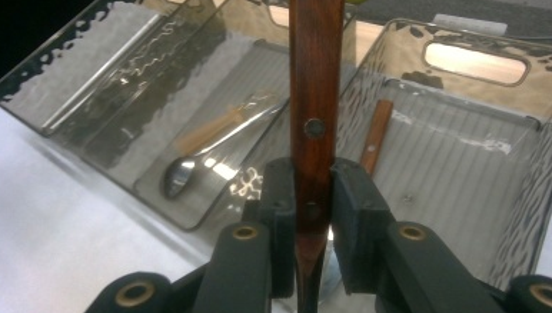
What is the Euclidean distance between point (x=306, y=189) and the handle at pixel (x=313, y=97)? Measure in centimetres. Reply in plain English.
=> From point (x=306, y=189) to the handle at pixel (x=313, y=97) it is 2.5 centimetres.
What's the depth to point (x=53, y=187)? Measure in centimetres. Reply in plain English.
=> The z-distance from the camera to point (x=53, y=187) is 37.9 centimetres.
